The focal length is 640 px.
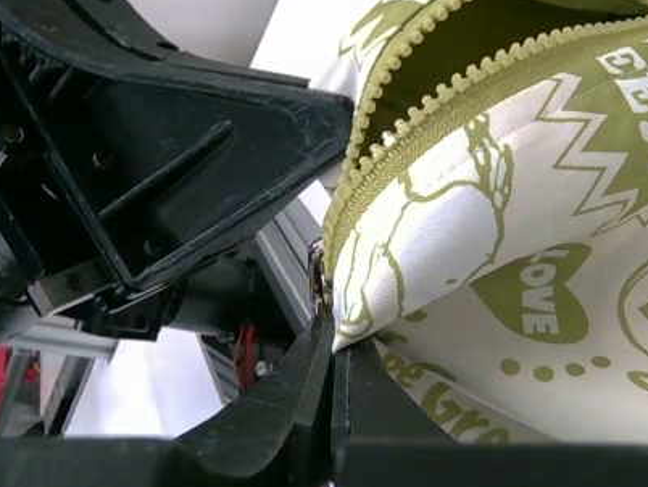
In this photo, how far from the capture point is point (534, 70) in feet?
0.400

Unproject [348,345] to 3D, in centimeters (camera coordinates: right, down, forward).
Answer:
(0.5, 1.9, 12.0)

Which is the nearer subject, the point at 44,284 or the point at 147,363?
the point at 44,284

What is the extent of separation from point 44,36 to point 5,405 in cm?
122.6

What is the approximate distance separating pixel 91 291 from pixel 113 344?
0.613 m

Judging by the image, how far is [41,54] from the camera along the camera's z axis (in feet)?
0.582

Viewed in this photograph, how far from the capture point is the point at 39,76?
0.181m

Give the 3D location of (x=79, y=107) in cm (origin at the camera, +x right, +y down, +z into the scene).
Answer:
(-7.1, -4.0, 18.9)

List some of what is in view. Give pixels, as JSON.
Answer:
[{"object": "zipper", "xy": [358, 144]}]

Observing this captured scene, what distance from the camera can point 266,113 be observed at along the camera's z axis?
15.8cm

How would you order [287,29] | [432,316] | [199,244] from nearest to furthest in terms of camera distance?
[432,316], [199,244], [287,29]

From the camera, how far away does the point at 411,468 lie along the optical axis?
0.033 metres

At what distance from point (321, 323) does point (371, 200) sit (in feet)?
0.101

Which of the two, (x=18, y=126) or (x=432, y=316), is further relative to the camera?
(x=18, y=126)

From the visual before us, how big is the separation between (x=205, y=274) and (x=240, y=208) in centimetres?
30.4

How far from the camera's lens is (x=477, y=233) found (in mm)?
115

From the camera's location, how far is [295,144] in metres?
0.155

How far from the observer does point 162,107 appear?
0.175 meters
